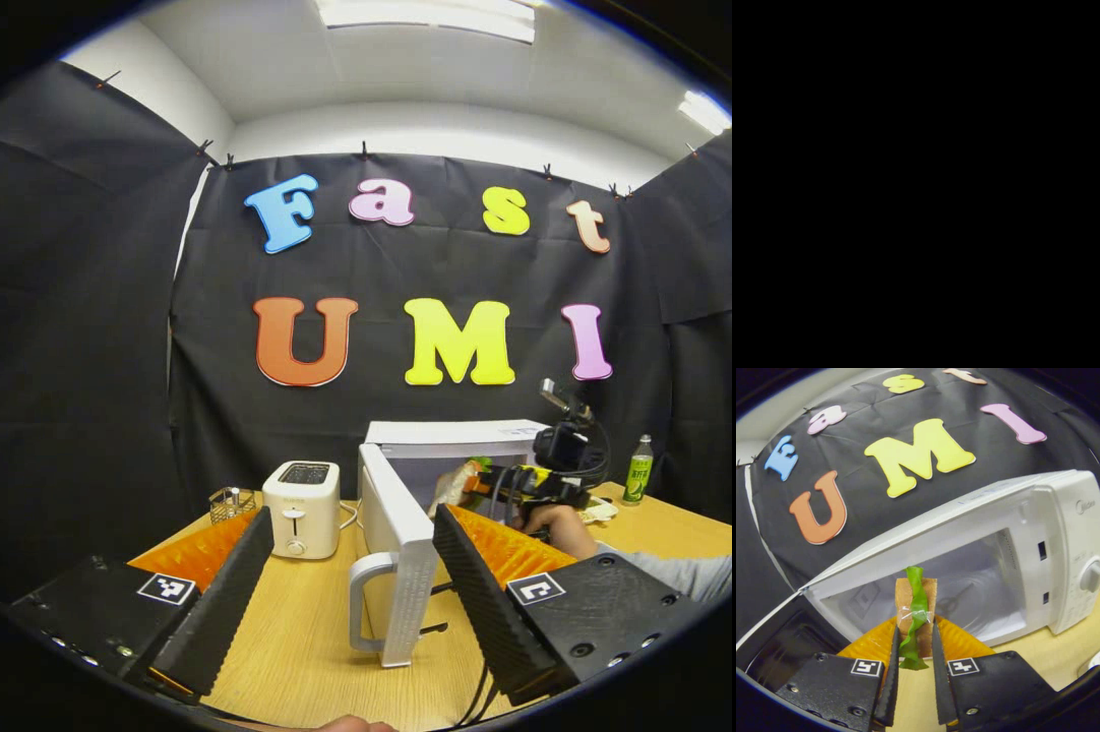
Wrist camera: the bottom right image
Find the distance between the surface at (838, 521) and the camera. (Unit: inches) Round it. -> 22
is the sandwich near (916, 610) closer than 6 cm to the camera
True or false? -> false
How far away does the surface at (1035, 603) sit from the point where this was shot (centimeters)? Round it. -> 16
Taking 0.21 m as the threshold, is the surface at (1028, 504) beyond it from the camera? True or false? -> false
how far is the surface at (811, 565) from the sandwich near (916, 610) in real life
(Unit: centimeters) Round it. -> 64
